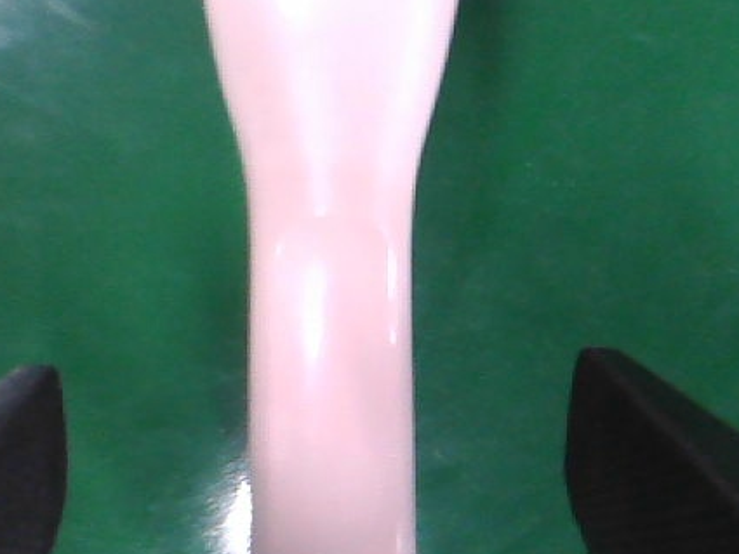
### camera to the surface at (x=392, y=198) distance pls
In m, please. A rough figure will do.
Looks like 0.13 m.

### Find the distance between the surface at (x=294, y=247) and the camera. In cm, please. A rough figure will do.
Looks like 12 cm.

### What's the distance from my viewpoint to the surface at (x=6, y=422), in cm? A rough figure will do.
10 cm.

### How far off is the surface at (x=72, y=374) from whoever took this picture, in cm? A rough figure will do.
Depth: 20 cm.

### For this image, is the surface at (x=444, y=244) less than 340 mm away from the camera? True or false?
true

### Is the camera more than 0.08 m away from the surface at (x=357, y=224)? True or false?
true

